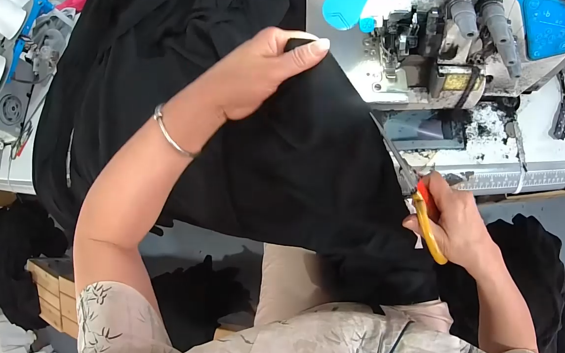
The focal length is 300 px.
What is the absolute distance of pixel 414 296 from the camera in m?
0.454

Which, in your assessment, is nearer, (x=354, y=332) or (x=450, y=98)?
(x=354, y=332)

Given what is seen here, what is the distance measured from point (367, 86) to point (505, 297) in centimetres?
29.6

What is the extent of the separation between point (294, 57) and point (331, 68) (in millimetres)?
33

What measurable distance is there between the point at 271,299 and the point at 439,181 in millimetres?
398

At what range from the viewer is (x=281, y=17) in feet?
1.411

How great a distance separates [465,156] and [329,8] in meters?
0.289

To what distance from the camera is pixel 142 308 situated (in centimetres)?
23.4

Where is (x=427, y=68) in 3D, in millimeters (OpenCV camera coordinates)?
(172, -128, 315)

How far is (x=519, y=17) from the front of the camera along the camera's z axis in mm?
198

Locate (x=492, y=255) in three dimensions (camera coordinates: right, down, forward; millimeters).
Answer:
(232, 93, 271)

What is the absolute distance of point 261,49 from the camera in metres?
0.240

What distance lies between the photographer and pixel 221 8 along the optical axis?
422 mm

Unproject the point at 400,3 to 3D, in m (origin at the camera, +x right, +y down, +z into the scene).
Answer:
(0.106, -0.158, 0.228)

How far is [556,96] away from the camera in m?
0.330

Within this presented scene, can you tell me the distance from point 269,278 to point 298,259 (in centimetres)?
7.7

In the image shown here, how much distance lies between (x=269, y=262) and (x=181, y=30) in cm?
46.6

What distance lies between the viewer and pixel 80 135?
19.19 inches

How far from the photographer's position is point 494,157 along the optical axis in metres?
0.352
